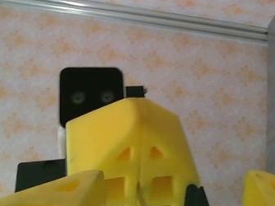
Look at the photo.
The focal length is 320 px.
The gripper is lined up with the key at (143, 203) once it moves 0.5 inches left and 1.0 inches down.
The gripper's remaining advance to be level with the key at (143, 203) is 0.6 inches.
